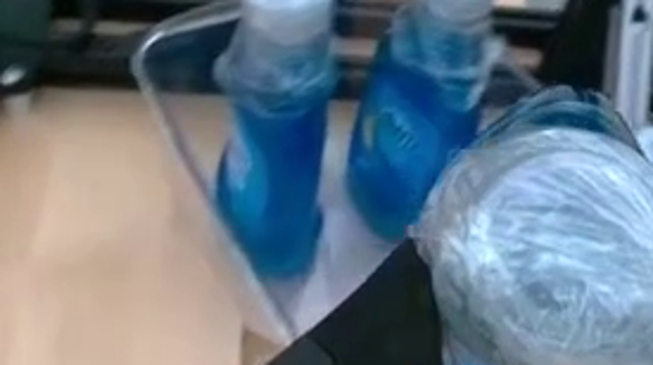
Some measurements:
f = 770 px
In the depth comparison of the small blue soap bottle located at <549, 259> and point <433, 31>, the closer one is the small blue soap bottle located at <549, 259>.
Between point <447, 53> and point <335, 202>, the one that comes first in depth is point <447, 53>.
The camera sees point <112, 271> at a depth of 38.6 centimetres.
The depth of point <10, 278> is 37.9 centimetres.
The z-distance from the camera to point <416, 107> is 33.8 centimetres.
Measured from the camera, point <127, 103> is 44.6 centimetres away.
